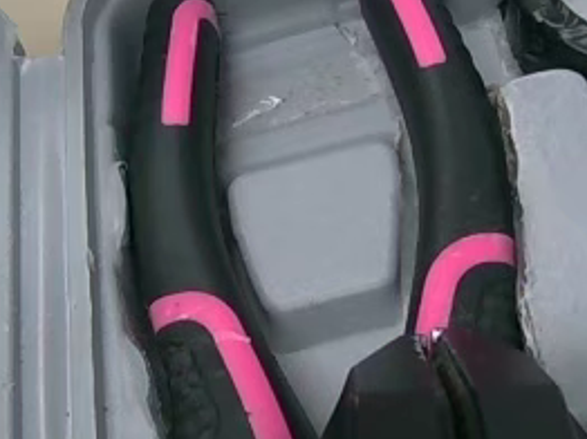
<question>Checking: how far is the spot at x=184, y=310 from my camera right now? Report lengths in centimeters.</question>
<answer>about 11.7 cm</answer>
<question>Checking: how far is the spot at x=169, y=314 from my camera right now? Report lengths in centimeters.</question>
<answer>about 11.8 cm</answer>
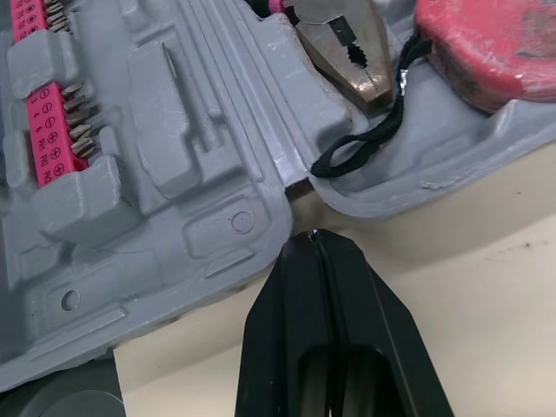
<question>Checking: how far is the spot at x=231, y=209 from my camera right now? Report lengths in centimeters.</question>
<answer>about 11.6 cm</answer>
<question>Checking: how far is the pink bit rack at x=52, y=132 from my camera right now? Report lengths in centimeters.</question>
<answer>about 13.1 cm</answer>
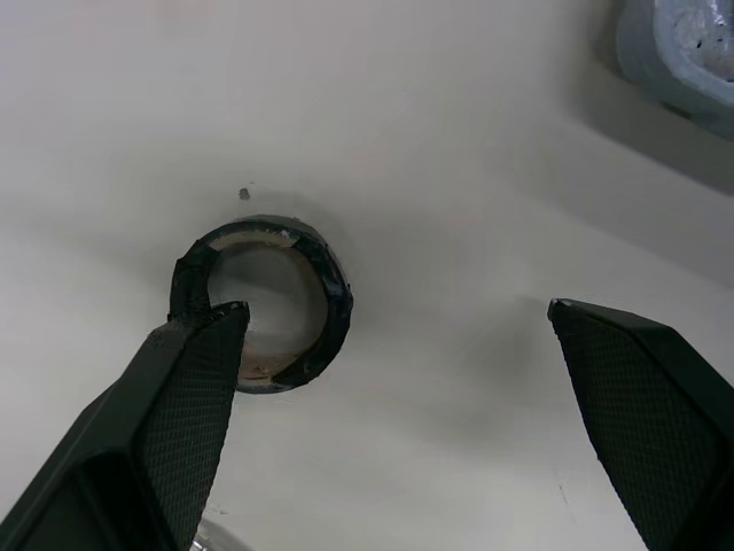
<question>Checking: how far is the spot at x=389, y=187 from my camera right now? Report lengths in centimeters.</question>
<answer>about 11.5 cm</answer>
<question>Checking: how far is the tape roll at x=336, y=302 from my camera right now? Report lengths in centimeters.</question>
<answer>about 11.3 cm</answer>
